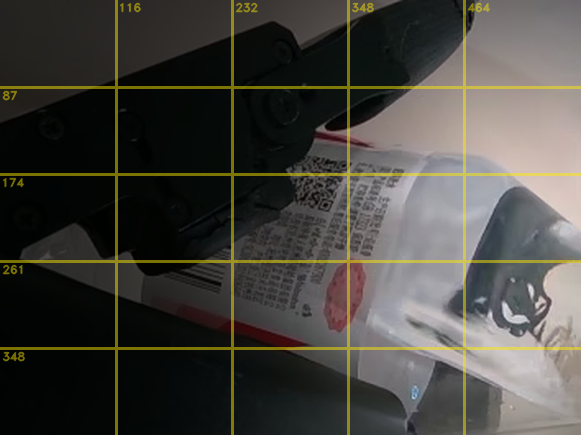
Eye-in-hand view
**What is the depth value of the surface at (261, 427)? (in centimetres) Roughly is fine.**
7

